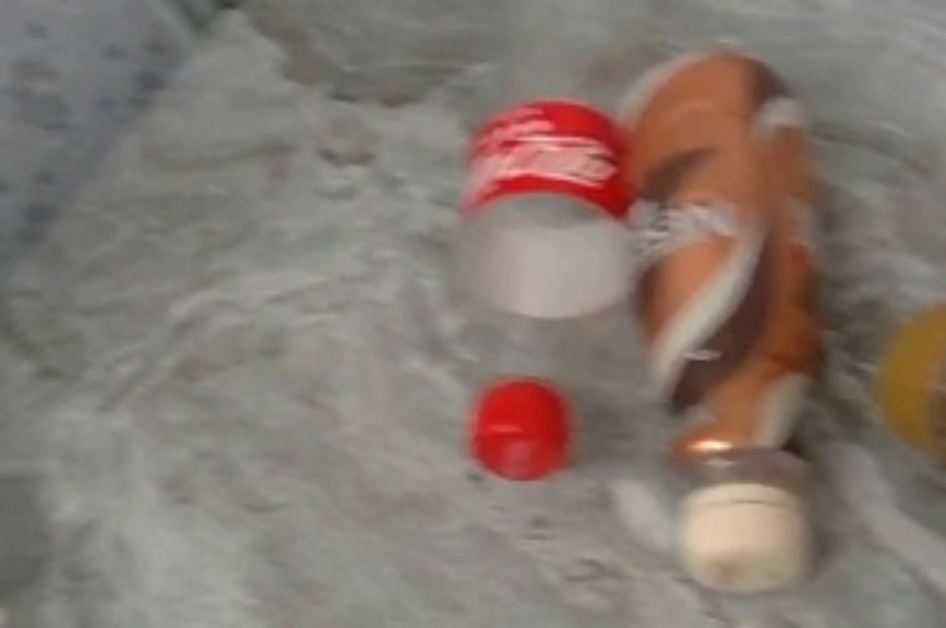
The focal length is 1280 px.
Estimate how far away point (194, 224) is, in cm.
63.3
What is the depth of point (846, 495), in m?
0.351
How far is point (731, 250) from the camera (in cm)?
36.0
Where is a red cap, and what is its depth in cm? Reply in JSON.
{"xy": [525, 426], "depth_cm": 37.2}
